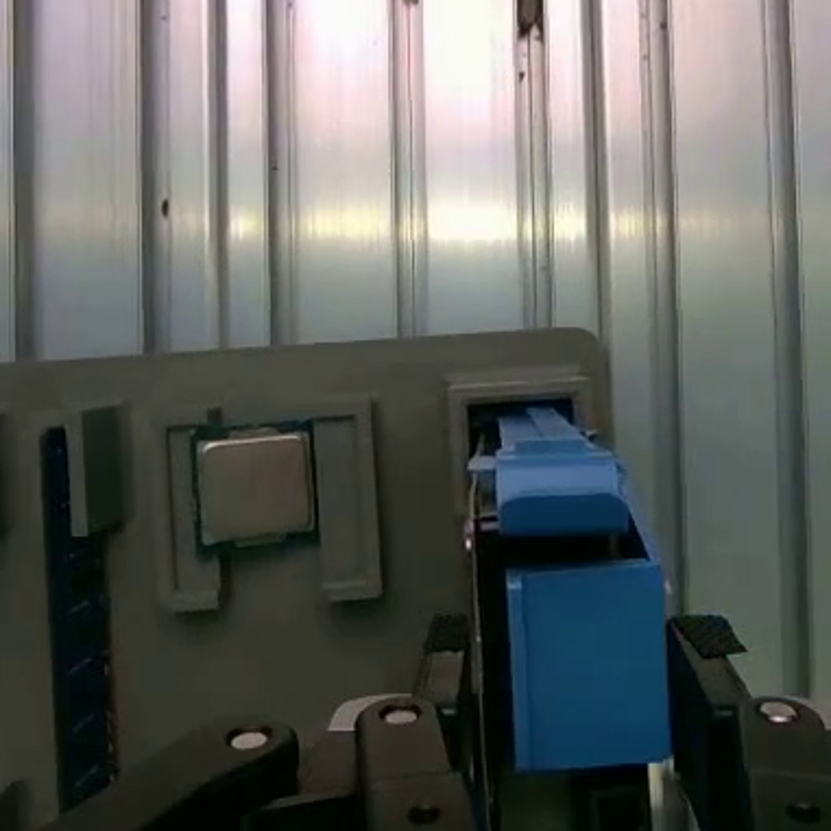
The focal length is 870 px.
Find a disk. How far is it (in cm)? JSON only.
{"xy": [559, 485], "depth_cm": 11.5}
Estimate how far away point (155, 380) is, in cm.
26.1
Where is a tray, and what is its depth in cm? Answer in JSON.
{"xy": [262, 387], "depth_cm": 26.2}
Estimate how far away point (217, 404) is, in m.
0.260
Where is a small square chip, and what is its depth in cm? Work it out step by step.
Location: (254, 485)
Edge pixels: (196, 490), (313, 483)
Span in pixels = sqrt((313 - 196)^2 + (490 - 483)^2) = 117 px
Physical span ≈ 3.3 cm
Depth = focal length * physical span / span in pixels = 870 * 3.3 / 117 = 24.5 cm
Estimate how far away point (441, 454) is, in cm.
26.3
